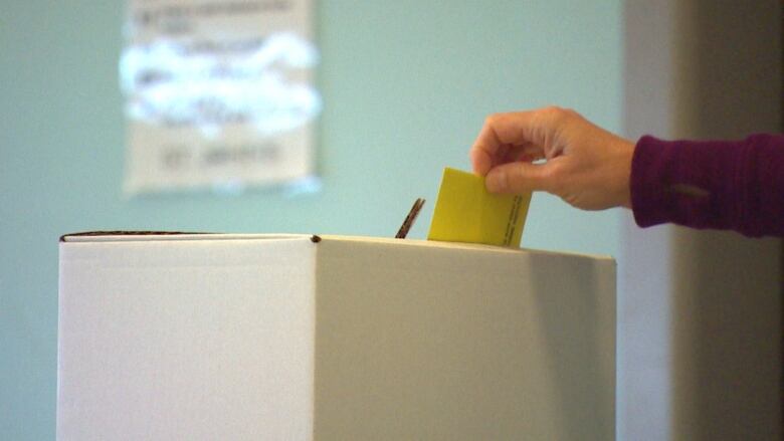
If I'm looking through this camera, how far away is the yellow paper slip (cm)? Roughly 108.1 cm
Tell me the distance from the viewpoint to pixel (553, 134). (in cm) Roughly 108.1 cm
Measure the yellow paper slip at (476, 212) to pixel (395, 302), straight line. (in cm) Roughly 16.4 cm
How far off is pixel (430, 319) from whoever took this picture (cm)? Roughly 97.3 cm
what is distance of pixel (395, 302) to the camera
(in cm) Roughly 94.8 cm
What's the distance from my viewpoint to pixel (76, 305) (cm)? Roughly 96.7 cm
